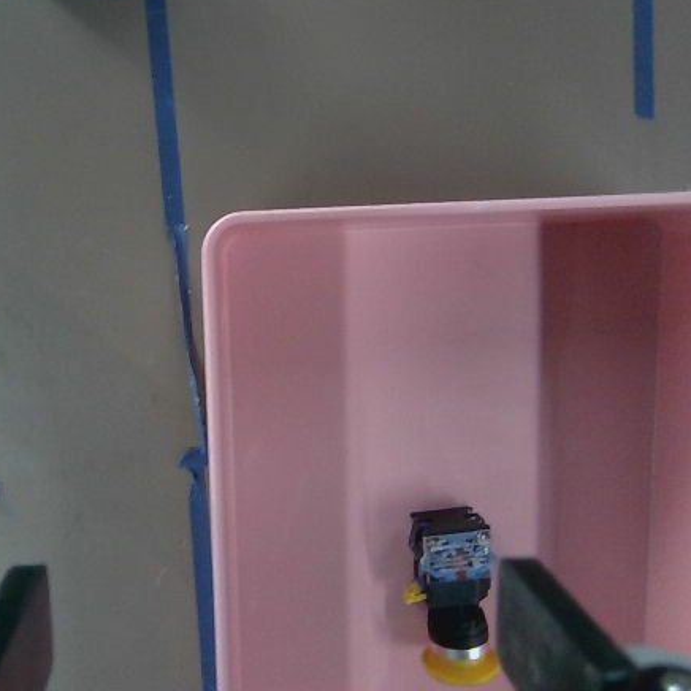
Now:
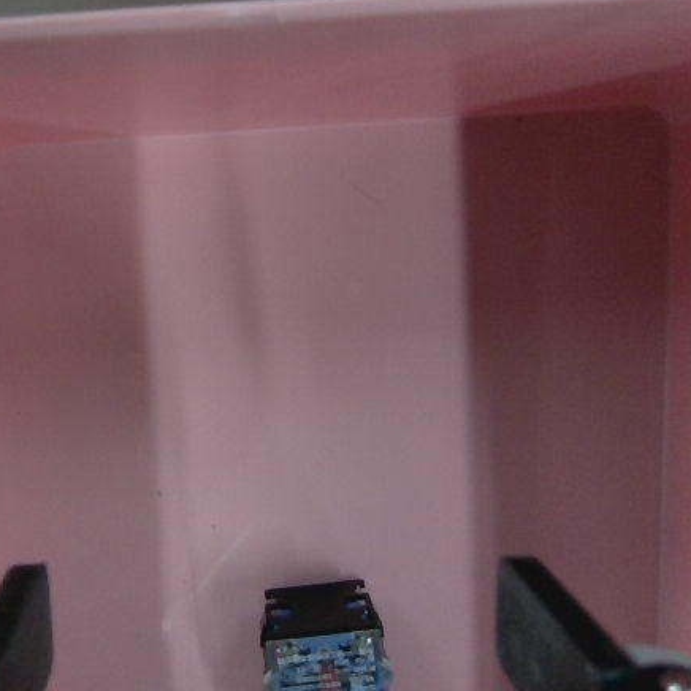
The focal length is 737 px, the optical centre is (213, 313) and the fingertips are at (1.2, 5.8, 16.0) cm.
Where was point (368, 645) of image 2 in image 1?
[483, 539]
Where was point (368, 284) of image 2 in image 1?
[480, 323]
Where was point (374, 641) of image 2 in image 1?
[486, 537]
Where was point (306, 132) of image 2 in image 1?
[446, 229]
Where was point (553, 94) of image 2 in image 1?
[598, 214]
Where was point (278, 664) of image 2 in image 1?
[429, 551]
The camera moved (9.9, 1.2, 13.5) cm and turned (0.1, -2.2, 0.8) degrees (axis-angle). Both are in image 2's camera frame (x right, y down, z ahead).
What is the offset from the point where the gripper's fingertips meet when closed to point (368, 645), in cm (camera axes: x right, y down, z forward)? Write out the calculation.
Same point in image 1: (483, 539)
Lens distortion: small
Without the rotation = (483, 539) rotated by (-0.1, 2.2, -0.8) degrees = (519, 540)
Disparity in x = 519 - 368 = 151 px
Pixels from centre = 519 - 213 = 306 px
Depth = (focal length * move right - pixels from centre * move ahead) / disparity = (737 * 9.9 - 306 * 13.5) / 151 = (7296.3 - 4131) / 151 = 3165.3 / 151 = 21.0 cm
Right of the camera = (x - centre x) * depth / focal length = (368 - 213) * 21.0 / 737 = 4.4 cm
Down from the camera = (y - centre y) * depth / focal length = (645 - 313) * 21.0 / 737 = 9.5 cm
Offset = (right, down, depth) - fingertips = (4.4, 9.5, 21.0) - (1.2, 5.8, 16.0) = (3.2, 3.7, 5.0) cm
Would closing now pinch that exact spot? no
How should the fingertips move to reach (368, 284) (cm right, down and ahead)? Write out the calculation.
Same point in image 1: (480, 323)
Lens distortion: small
Without the rotation = (480, 323) rotated by (-0.1, 2.2, -0.8) degrees = (513, 320)
Disparity in x = 513 - 368 = 145 px
Pixels from centre = 513 - 213 = 300 px
Depth = (focal length * move right - pixels from centre * move ahead) / disparity = (737 * 9.9 - 300 * 13.5) / 145 = (7296.3 - 4050) / 145 = 3246.3 / 145 = 22.4 cm
Right of the camera = (x - centre x) * depth / focal length = (368 - 213) * 22.4 / 737 = 4.7 cm
Down from the camera = (y - centre y) * depth / focal length = (284 - 313) * 22.4 / 737 = -0.9 cm
Offset = (right, down, depth) - fingertips = (4.7, -0.9, 22.4) - (1.2, 5.8, 16.0) = (3.5, -6.7, 6.4) cm
Would closing now pinch that exact spot? no
